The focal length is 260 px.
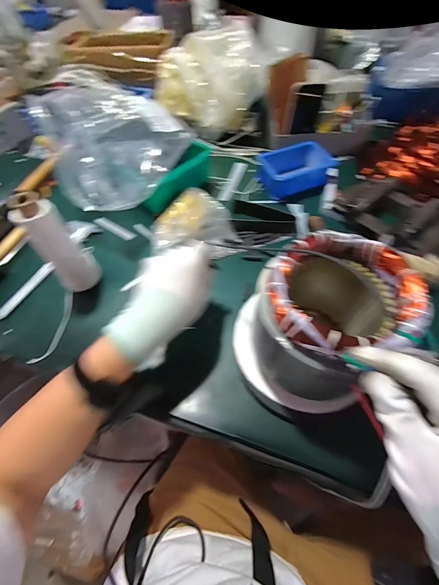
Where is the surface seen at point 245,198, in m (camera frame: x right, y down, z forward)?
(0.059, -0.209, 0.588)

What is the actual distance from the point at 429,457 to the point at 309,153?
2.004 ft

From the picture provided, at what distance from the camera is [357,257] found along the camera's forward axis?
0.288 m

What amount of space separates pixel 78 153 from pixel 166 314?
42.2 centimetres

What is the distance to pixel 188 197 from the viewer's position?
53.9 cm

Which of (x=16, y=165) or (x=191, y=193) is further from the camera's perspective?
(x=16, y=165)

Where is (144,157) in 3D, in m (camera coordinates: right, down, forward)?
(-0.148, -0.265, 0.517)

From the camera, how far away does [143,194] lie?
50.1cm

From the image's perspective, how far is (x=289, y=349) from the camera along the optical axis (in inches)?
9.69

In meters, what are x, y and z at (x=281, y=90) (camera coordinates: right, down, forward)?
(0.142, -0.459, 0.602)

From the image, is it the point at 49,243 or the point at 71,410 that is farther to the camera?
the point at 49,243

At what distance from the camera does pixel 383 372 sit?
18.5 centimetres

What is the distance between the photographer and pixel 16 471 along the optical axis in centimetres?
25.1

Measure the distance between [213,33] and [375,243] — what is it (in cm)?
64.2

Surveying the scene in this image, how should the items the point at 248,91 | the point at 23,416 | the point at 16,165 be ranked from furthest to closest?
1. the point at 16,165
2. the point at 248,91
3. the point at 23,416

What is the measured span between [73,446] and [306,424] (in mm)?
276

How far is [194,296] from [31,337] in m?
0.293

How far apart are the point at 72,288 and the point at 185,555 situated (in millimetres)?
431

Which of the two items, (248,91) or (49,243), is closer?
(49,243)

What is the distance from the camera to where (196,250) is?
0.339 m

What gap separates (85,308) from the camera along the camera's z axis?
0.456m

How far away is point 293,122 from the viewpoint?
60.5 centimetres

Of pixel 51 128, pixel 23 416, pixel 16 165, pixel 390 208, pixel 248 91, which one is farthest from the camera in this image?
pixel 16 165
